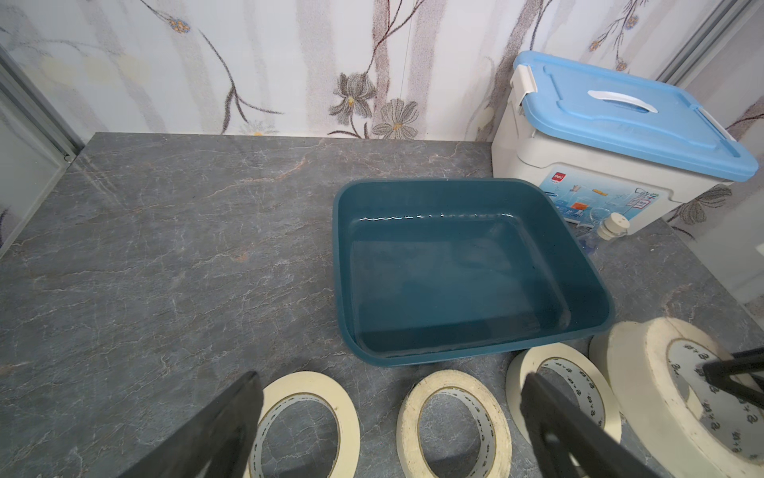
To be level with the white bin seen at (611, 138), the gripper must still advance 317mm.
Of the roll seen at (452, 382) and the dark teal storage box seen at (465, 274), the manipulator's fingertips sit nearer to the roll.
With the gripper as reference, the white bin seen at (611, 138) sits to the right.
Judging by the wrist camera, the tool tip reaches alignment with the white bin seen at (611, 138) by moving up.
